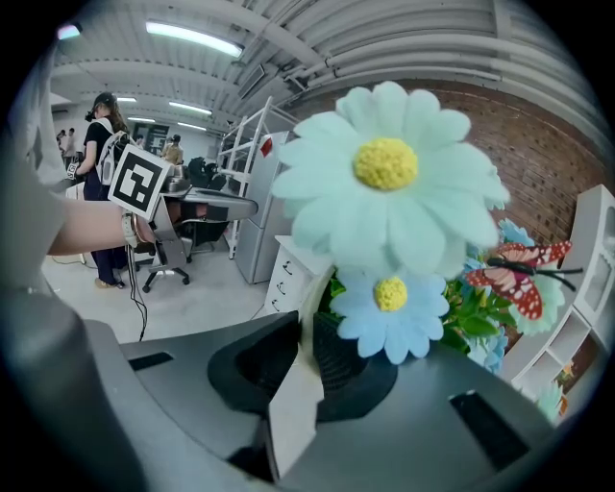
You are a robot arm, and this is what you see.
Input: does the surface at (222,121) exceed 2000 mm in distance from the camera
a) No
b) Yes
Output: b
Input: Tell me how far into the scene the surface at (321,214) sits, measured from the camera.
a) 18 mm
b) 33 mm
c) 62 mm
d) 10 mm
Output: c
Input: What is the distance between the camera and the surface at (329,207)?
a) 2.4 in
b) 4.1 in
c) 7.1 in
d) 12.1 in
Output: a
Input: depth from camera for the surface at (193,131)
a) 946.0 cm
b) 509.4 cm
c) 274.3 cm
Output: c
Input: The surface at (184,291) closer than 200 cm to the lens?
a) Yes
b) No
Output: a
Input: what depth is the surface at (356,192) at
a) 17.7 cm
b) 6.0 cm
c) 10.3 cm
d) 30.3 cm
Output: b
